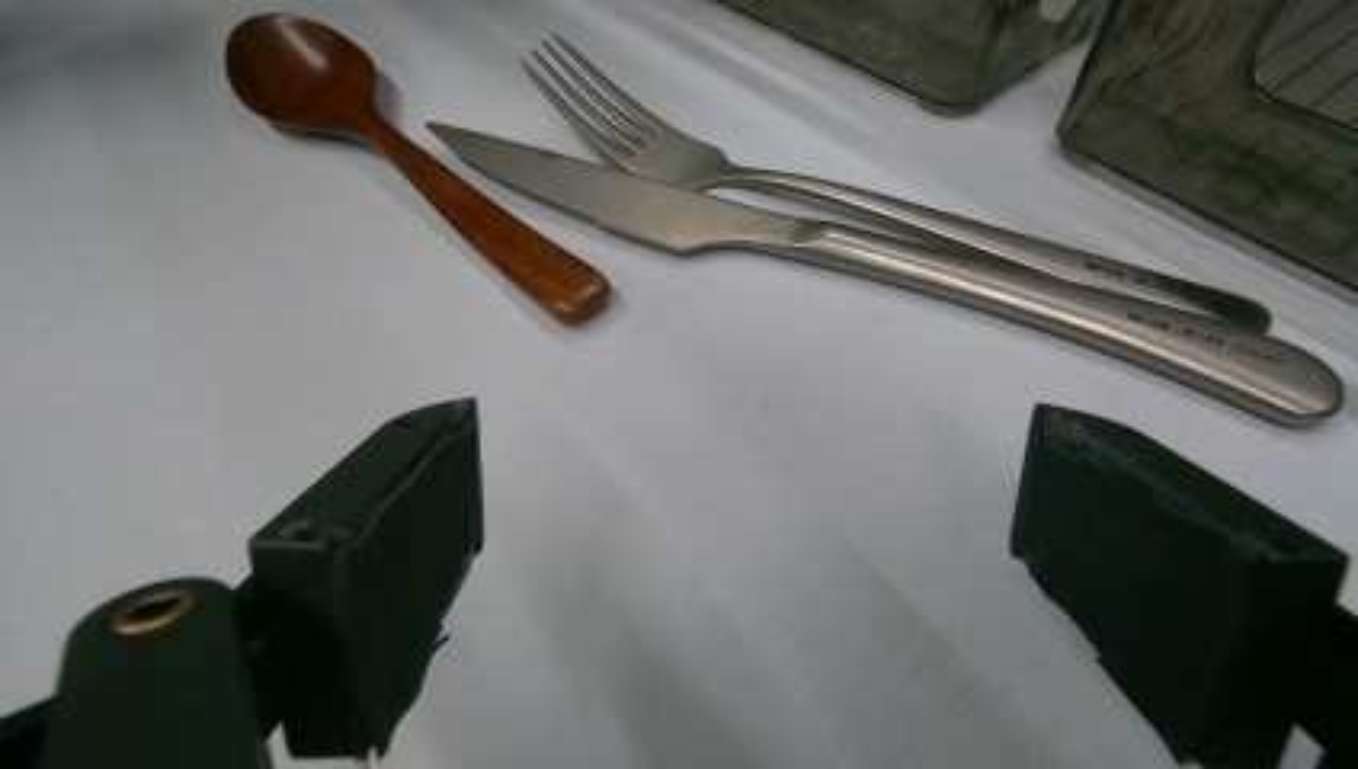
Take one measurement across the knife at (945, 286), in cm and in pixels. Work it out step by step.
True span ≈ 21.9 cm
Endpoints: (450, 146), (1341, 398)
Apparent span = √((1341 − 450)² + (398 − 146)²) = 926 px
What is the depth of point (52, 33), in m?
0.29
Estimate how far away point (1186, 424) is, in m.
0.14
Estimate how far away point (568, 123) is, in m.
0.22
